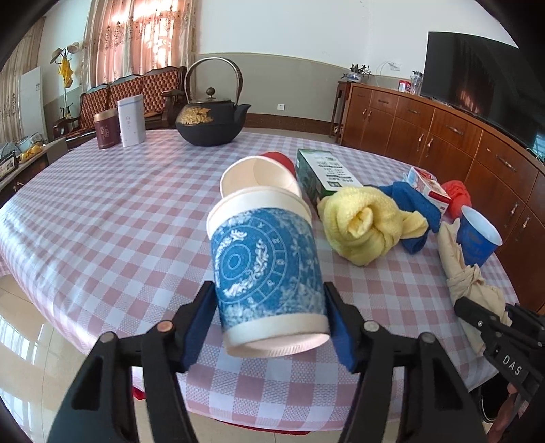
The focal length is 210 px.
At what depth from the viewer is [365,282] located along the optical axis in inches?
6.20

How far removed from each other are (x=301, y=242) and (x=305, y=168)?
17.8 centimetres

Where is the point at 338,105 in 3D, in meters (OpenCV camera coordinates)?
(0.869, -1.531, 2.076)

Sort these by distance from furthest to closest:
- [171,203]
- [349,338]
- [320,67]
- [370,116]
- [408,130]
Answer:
[320,67] > [370,116] > [408,130] > [171,203] > [349,338]

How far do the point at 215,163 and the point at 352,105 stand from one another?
2044 mm

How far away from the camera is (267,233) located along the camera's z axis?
0.103m

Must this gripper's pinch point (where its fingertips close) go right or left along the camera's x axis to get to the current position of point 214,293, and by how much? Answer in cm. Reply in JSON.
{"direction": "left", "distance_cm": 2.8}

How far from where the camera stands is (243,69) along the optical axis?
6.088 ft

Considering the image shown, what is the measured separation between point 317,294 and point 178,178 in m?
0.258

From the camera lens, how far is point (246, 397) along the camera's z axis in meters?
0.090

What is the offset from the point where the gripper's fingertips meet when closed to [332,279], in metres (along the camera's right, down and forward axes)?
(0.054, 0.003, 0.029)

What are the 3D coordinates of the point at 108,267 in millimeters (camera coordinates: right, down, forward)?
(-140, 31, 144)

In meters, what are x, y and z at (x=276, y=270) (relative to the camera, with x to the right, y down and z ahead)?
(0.004, 0.017, 0.093)

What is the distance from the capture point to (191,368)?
98mm

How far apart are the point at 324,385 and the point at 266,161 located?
0.170 m

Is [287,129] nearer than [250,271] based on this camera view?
No

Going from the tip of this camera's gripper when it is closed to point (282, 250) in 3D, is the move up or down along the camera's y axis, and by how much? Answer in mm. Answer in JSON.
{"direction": "up", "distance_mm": 26}

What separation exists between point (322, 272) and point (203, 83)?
8.616 feet

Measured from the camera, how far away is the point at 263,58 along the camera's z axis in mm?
1770

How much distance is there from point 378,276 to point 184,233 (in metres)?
0.183

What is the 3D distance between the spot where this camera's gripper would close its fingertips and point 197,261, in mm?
66

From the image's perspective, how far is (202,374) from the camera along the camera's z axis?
96mm

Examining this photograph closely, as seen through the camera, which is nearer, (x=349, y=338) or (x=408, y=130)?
(x=349, y=338)

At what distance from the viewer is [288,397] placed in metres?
0.091

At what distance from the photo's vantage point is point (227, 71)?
72.83 inches

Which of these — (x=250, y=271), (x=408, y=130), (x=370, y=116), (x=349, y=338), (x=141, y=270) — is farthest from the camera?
(x=370, y=116)

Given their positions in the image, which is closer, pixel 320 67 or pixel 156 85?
pixel 156 85
